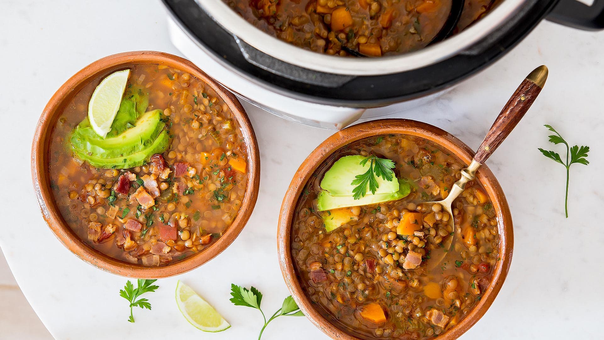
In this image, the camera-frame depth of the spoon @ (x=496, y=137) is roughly 38 cm.
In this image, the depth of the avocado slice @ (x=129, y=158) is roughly 41 cm.
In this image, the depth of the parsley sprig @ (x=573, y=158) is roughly 42 cm.
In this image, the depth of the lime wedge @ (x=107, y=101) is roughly 41 cm.
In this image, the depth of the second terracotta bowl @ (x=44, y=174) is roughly 42 cm.
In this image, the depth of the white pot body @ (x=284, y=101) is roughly 33 cm.
